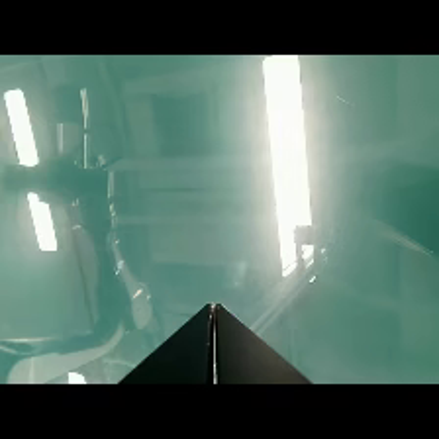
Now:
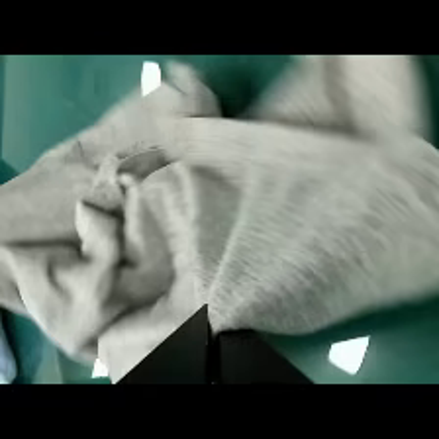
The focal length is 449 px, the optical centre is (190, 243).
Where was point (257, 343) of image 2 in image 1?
on the gripper
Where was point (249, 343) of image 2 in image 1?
on the gripper
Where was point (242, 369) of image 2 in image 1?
on the gripper
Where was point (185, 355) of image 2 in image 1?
on the gripper
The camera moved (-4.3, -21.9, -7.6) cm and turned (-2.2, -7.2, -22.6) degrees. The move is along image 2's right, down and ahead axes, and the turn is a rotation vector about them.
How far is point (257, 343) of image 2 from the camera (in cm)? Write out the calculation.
Match in image 1: it moves with the camera, so can't triangulate
Estimated depth ≈ 15.3 cm
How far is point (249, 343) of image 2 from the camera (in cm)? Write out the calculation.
Match in image 1: it moves with the camera, so can't triangulate
Estimated depth ≈ 15.2 cm
